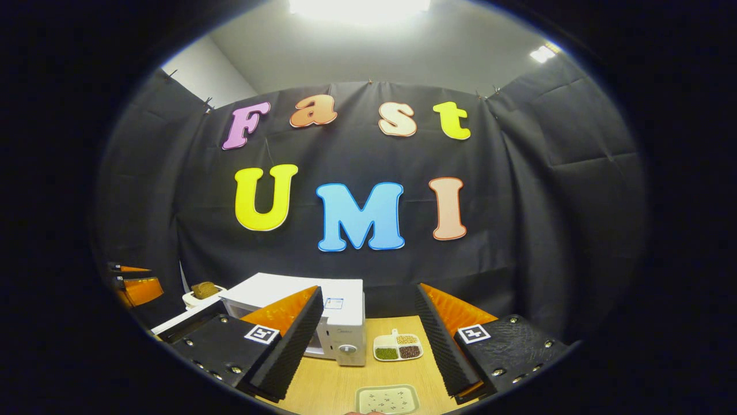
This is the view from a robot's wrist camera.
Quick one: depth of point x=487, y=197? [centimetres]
71.3cm.
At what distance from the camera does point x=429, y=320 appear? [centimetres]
9.7cm.
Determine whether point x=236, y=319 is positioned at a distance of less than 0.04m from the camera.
No.
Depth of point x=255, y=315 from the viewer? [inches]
3.2in.
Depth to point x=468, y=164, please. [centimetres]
72.0cm.
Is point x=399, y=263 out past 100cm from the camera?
No.
